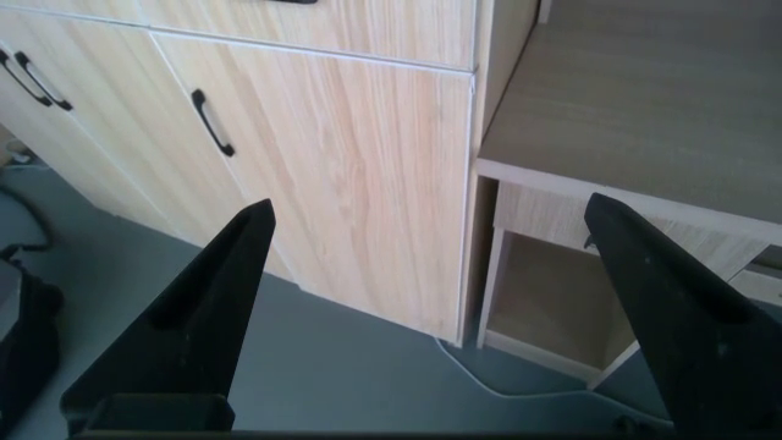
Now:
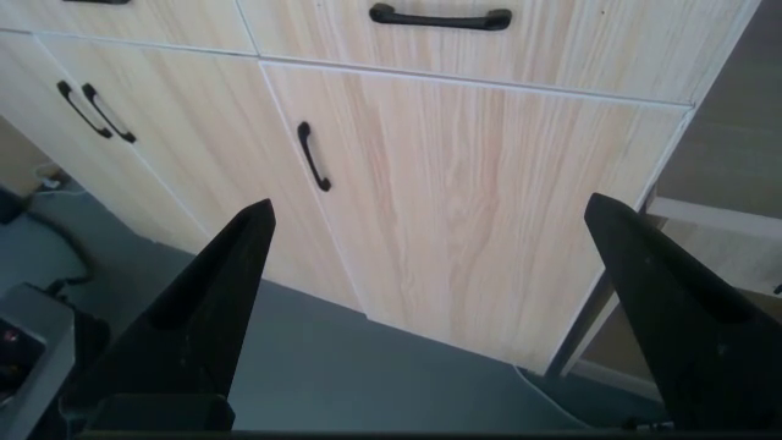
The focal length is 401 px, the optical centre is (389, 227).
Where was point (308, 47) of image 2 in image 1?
[183, 19]
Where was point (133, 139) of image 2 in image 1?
[70, 108]
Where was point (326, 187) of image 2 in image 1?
[230, 152]
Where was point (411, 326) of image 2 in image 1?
[337, 297]
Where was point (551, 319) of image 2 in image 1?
[443, 284]
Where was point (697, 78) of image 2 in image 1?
[467, 47]
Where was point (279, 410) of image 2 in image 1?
hidden
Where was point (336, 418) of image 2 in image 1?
[265, 381]
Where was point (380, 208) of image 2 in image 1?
[278, 173]
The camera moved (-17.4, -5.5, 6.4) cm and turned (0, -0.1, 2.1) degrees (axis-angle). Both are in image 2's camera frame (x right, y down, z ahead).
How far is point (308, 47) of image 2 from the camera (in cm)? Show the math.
In image 1: (183, 19)
Lens distortion: small
Corrected for the turn = (183, 19) rotated by (0, 0.1, -2.1) degrees = (176, 27)
Parallax in x = 176 - 308 = -132 px
Pixels from centre = 176 - 389 = -213 px
Depth = (focal length * move right - pixels from centre * move ahead) / parallax = (401 * (-17.4) - (-213) * 6.4) / (-132) = (-6977.4 - (-1363.2)) / (-132) = -5614.2 / (-132) = 42.5 cm
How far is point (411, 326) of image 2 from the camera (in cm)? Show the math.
In image 1: (337, 297)
Lens distortion: small
Corrected for the turn = (337, 297) rotated by (0, 0.1, -2.1) degrees = (340, 299)
Parallax in x = 340 - 411 = -71 px
Pixels from centre = 340 - 389 = -49 px
Depth = (focal length * move right - pixels from centre * move ahead) / parallax = (401 * (-17.4) - (-49) * 6.4) / (-71) = (-6977.4 - (-313.6)) / (-71) = -6663.8 / (-71) = 93.9 cm
